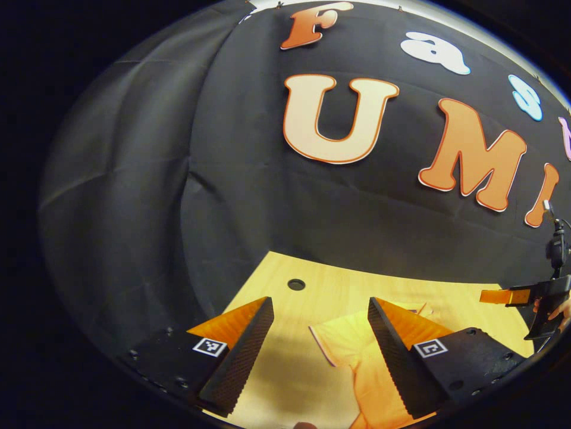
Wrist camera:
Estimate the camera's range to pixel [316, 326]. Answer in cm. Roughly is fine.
About 40cm.

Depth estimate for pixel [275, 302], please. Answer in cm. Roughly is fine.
Depth: 50cm.

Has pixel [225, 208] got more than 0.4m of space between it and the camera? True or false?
true

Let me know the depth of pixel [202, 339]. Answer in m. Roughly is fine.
0.08m or so.

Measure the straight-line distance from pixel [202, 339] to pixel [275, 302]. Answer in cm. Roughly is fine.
47cm

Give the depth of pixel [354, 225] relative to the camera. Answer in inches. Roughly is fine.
Looks like 23in.

